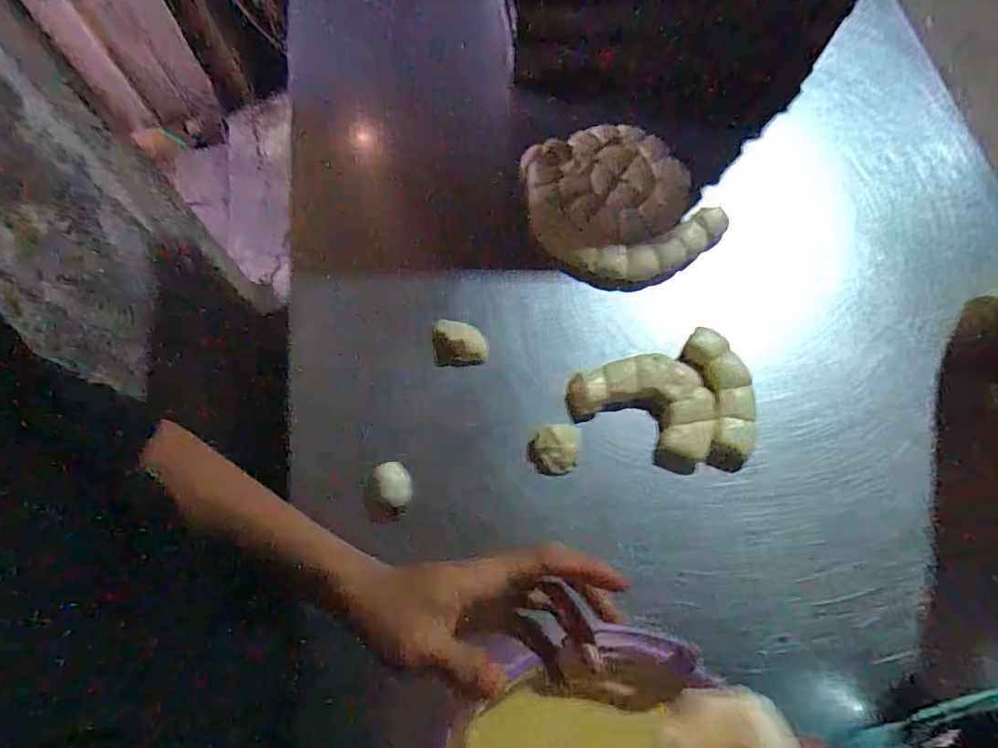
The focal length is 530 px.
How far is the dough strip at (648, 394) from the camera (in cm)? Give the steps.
Edges: (571, 377), (710, 450)
True size ≈ 16.9 cm
Size in the image = √((710 − 571)² + (450 − 377)²) = 157 px
Distance from the camera = focal length × true size ÷ size in the image = 530 × 16.9 ÷ 157 = 57.1 cm
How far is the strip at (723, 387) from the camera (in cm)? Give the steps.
Edges: (701, 327), (736, 472)
True size ≈ 15.9 cm
Size in the image = √((736 − 701)² + (472 − 327)²) = 149 px
Distance from the camera = focal length × true size ÷ size in the image = 530 × 15.9 ÷ 149 = 56.6 cm
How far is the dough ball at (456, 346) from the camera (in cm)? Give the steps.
Edges: (431, 343), (487, 343)
True size ≈ 6.3 cm
Size in the image = 487 − 431 = 56 px
Distance from the camera = focal length × true size ÷ size in the image = 530 × 6.3 ÷ 56 = 59.6 cm
